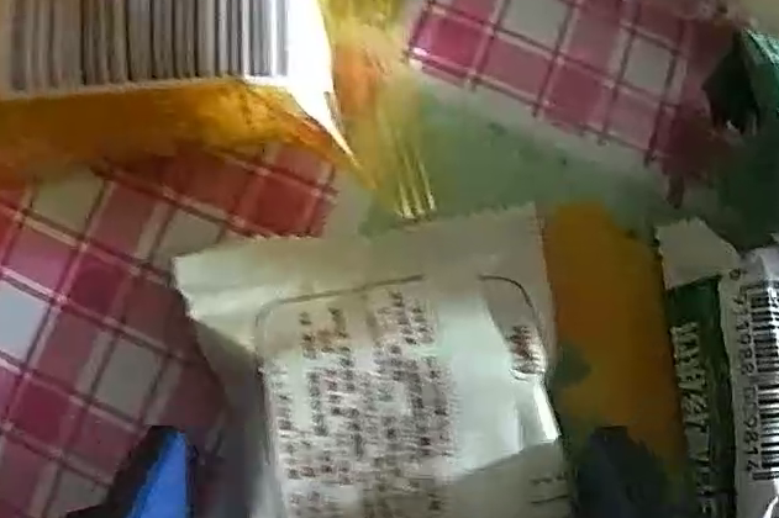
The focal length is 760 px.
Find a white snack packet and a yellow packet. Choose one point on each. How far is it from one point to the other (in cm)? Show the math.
White snack packet: pixel (379, 365), depth ≈ 11.8 cm
Yellow packet: pixel (43, 20), depth ≈ 9.8 cm
Offset in the image plane ≈ 7.1 cm
Depth offset = 11.8 - 9.8 = 2.0 cm
Total distance = √(offset in the image plane² + depth offset²) = √(7.1² + 2.0²) = 7.4 cm
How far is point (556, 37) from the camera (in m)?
0.15
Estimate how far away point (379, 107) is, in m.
0.14
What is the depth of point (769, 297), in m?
0.12
